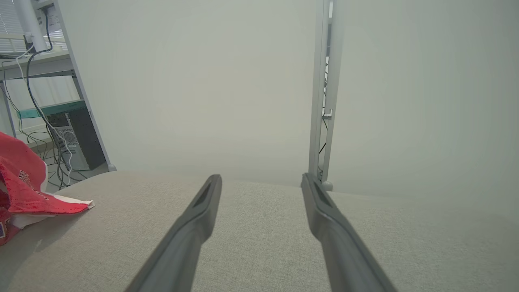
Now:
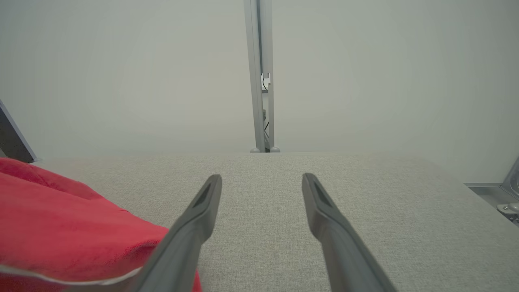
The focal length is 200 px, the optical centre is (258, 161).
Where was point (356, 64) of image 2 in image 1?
[429, 103]
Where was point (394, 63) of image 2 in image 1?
[474, 105]
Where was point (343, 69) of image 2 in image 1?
[414, 108]
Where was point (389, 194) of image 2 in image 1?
[477, 265]
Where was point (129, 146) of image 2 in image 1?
[188, 162]
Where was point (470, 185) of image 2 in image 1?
out of view
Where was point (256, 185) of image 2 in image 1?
hidden
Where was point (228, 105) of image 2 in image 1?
[286, 134]
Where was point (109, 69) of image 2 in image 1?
[183, 95]
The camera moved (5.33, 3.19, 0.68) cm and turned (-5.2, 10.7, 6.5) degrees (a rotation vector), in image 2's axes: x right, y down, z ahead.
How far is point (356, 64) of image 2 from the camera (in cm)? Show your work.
In image 1: (429, 103)
Lens distortion: too large to triangulate
Depth by eye ≈ 60.2 cm
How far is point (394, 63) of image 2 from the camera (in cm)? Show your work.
In image 1: (474, 105)
Lens distortion: too large to triangulate
Depth by eye ≈ 59.2 cm
